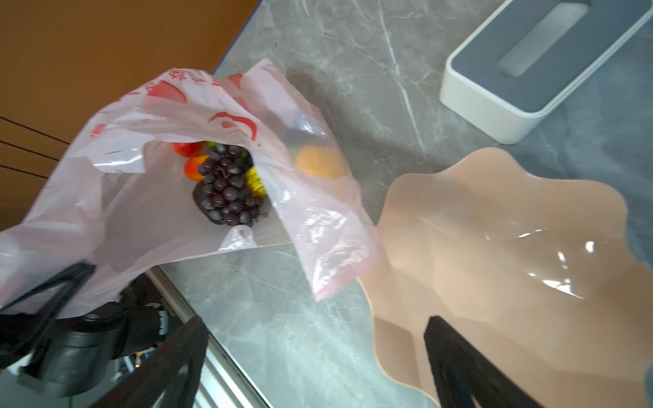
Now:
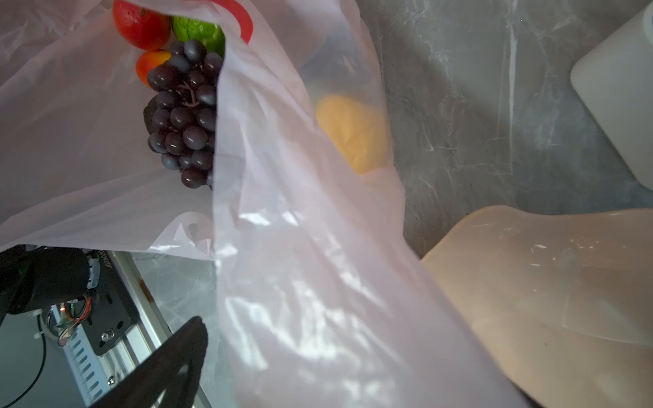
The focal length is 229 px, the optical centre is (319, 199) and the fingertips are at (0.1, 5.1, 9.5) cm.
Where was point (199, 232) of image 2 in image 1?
[244, 233]
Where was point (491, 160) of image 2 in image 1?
[413, 157]
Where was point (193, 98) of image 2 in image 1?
[224, 173]
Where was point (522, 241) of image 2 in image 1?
[427, 189]
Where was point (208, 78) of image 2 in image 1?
[232, 160]
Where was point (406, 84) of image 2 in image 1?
[350, 131]
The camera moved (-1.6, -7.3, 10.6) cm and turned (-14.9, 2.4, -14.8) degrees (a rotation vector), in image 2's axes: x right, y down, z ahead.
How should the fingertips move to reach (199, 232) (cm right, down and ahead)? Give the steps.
Match in image 1: (244, 233)
Lens distortion: small
Without the rotation = (244, 233) rotated by (14.9, -2.4, 14.8) degrees = (234, 152)
Parallax in y = 152 - 232 = -80 px
Pixels from centre = 152 - 199 = -47 px
Depth = (focal length × move down - pixels from centre × move ahead) / parallax = (229 × (-7.3) - (-47) × 10.6) / (-80) = (-1671.7 - (-498.2)) / (-80) = -1173.5 / (-80) = 14.7 cm
Right of the camera ≈ -7.8 cm
Down from the camera ≈ 1.9 cm
From the fingertips = (right, down, depth) - fingertips = (-7.8, 1.9, 14.7) - (0.1, 5.1, 9.5) = (-7.9, -3.2, 5.2) cm
If I closed now, would that point be between the fingertips? no
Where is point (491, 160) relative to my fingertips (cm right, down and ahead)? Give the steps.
Match in image 1: (413, 157)
Lens distortion: small
Without the rotation = (413, 157) rotated by (14.9, -2.4, 14.8) degrees = (424, 120)
Parallax in x = 424 - 491 = -67 px
Pixels from centre = 424 - 319 = 105 px
Depth = (focal length × move right - pixels from centre × move ahead) / parallax = (229 × (-1.6) - 105 × 10.6) / (-67) = (-366.4 - 1113) / (-67) = -1479.4 / (-67) = 22.1 cm
Right of the camera ≈ 16.6 cm
Down from the camera ≈ -3.5 cm
From the fingertips = (right, down, depth) - fingertips = (16.6, -3.5, 22.1) - (0.1, 5.1, 9.5) = (16.5, -8.6, 12.6) cm
If I closed now, would that point be between the fingertips? no
